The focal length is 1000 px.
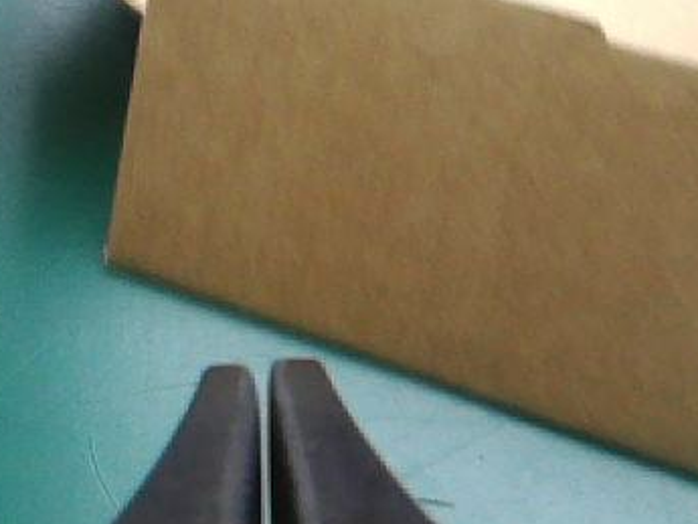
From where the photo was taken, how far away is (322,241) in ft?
1.007

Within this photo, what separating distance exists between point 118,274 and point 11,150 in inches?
2.55

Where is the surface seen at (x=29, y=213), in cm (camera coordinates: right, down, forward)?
(-10.6, -1.6, 32.5)

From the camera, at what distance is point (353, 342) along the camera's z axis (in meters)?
0.314

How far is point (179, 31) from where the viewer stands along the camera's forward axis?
0.294 meters

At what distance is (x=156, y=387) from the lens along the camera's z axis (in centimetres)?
29.7

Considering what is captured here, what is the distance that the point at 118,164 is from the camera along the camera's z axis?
34.1 centimetres

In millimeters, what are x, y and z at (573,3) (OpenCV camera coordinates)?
(88, -103, 399)

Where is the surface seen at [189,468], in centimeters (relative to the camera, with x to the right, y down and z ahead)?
(-1.5, 1.9, 9.2)

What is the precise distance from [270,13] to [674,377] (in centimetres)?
15.6

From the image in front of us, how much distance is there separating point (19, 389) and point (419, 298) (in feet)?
0.399

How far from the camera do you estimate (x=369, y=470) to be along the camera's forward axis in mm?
93

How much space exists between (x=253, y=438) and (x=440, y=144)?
201 millimetres

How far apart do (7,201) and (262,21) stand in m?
0.109

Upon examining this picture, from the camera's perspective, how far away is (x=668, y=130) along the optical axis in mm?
279

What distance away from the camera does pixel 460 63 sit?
0.926 ft

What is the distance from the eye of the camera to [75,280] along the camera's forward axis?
0.314m

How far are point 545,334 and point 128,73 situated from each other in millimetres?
177
